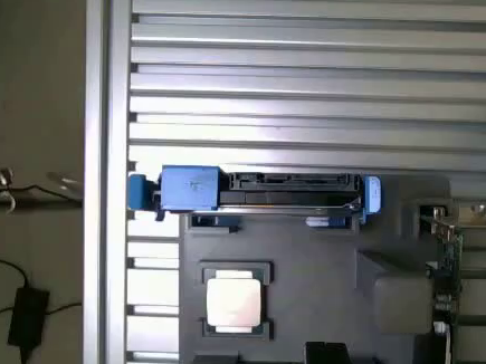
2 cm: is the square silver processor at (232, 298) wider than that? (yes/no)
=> Yes.
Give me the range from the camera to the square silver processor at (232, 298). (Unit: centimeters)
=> 34.2 cm.
